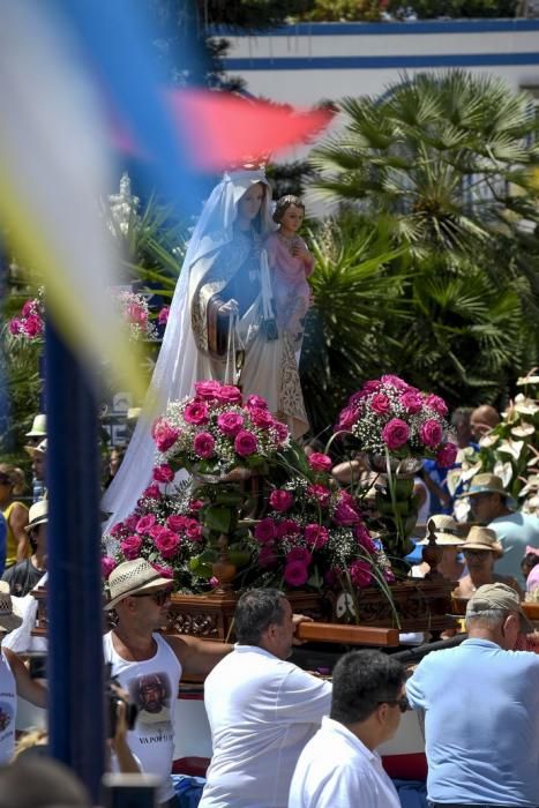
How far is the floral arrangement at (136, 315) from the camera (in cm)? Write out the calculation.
Edges: (129, 289), (145, 340)
Actual size ≈ 27.0 cm
Size in the image = √((145 − 129)² + (340 − 289)²) = 53 px
Focal length ≈ 3150 px
Distance from the camera = focal length × actual size / size in the image = 3150 × 27.0 / 53 = 1604.7 cm
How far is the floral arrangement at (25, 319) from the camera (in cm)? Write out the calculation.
Edges: (32, 297), (32, 341)
Actual size ≈ 23.3 cm
Size in the image = 341 − 297 = 44 px
Distance from the camera = focal length × actual size / size in the image = 3150 × 23.3 / 44 = 1668.1 cm
